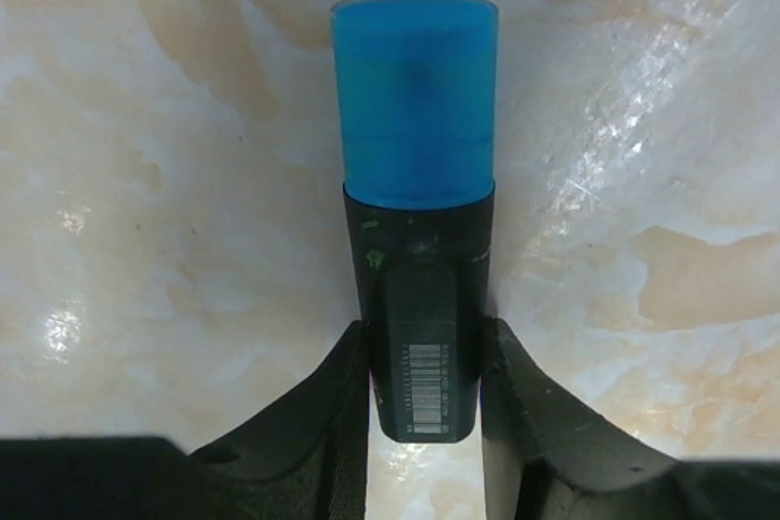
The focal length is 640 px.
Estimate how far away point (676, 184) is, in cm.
12.8
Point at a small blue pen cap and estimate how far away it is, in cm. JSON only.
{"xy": [414, 39], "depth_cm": 9.4}
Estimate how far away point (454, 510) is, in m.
0.195
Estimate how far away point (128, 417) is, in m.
0.170
